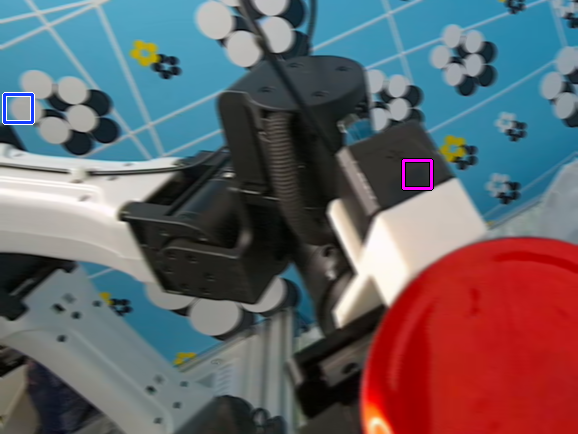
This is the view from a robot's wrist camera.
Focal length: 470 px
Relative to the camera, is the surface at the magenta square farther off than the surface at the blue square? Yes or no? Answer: No.
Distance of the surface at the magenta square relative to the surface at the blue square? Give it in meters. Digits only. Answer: 0.712
